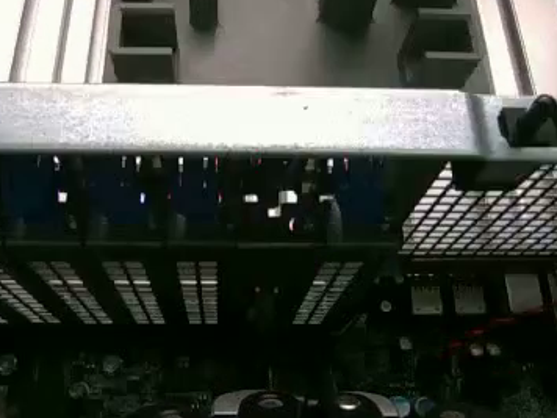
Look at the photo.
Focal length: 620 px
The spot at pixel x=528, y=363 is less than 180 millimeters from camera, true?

No.

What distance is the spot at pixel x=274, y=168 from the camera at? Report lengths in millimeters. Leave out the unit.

156

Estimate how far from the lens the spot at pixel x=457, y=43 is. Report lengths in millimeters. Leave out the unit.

312

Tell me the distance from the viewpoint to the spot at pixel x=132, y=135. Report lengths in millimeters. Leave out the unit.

124

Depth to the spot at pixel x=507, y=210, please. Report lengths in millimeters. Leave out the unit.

198

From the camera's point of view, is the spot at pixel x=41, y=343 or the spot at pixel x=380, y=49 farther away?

spot at pixel x=380, y=49

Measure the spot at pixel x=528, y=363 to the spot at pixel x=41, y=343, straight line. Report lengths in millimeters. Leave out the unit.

201

